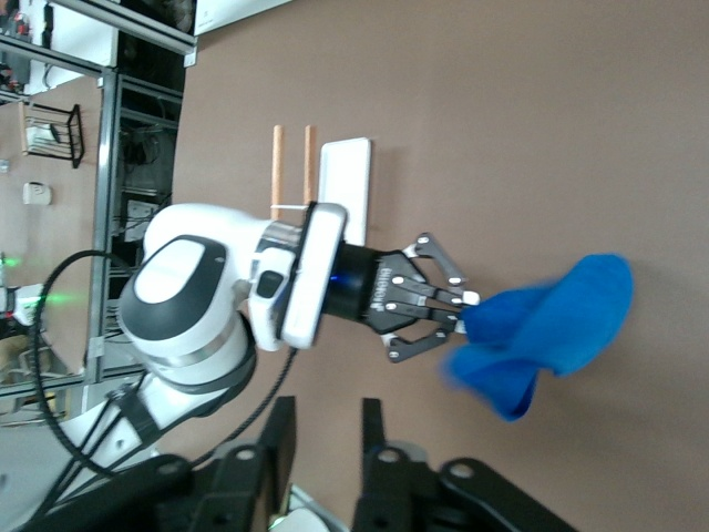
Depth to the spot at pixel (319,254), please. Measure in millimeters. Estimated at 352 mm.
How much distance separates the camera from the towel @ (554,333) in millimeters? It's 391 mm away.
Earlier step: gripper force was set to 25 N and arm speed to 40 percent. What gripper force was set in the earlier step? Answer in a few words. 25 N
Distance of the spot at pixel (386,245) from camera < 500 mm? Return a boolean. False
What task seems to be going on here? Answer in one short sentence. A robot arm seems to be picking up or moving a blue cloth.
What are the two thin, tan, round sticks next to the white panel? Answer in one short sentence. They look like wooden pegs or dowels.
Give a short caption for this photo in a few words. Robot arm gripping a blue cloth
